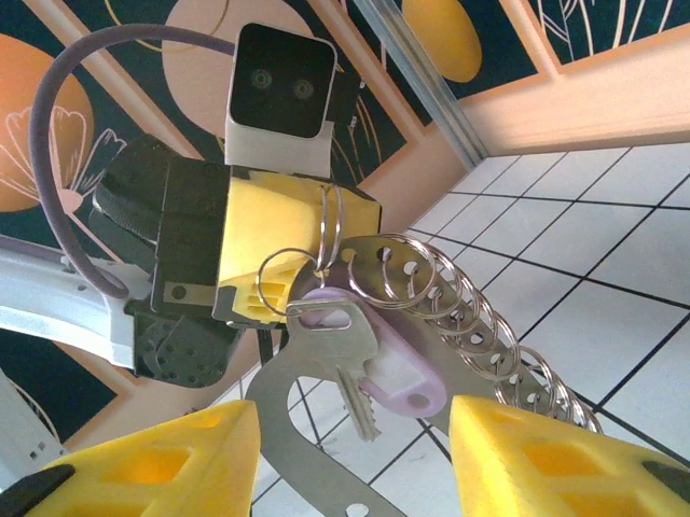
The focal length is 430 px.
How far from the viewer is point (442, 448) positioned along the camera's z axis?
0.350 meters

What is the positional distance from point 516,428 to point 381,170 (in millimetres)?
756

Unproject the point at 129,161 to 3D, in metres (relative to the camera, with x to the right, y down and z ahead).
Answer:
(-0.121, -0.057, 0.238)

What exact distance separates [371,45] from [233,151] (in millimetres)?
660

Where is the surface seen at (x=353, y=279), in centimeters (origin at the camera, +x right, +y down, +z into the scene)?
(0.3, 0.5, 13.0)

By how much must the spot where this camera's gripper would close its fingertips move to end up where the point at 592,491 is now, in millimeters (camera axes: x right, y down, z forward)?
(31, -4, -36)

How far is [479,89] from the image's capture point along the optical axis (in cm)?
70.5

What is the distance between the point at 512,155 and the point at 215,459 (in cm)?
77.3

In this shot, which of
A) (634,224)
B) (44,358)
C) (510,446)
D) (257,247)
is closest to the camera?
(510,446)

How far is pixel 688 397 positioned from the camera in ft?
0.848

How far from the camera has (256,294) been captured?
0.454ft

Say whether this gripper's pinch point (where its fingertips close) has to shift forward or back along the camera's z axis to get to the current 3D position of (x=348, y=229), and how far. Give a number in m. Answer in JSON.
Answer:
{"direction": "forward", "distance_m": 0.038}

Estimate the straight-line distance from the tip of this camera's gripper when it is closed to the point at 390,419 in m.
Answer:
0.347

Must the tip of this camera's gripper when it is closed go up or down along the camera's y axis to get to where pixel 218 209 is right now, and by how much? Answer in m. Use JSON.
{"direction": "up", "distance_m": 0.057}

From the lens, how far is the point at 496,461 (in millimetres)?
66

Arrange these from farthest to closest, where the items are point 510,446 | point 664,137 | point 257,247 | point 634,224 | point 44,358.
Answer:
point 44,358, point 664,137, point 634,224, point 257,247, point 510,446

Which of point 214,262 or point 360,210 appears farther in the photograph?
point 214,262

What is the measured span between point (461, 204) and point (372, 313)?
0.604m

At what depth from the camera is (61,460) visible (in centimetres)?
6.7

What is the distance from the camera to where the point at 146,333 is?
0.894 feet

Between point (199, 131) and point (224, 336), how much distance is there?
1.777ft

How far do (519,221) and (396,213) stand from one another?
0.308 metres

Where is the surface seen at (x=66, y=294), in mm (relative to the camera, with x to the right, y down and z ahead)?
(-187, 21, 284)

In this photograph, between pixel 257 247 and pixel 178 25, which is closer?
pixel 257 247

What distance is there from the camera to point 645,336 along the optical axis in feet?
1.010

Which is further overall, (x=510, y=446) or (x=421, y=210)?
(x=421, y=210)

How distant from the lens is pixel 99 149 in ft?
2.214
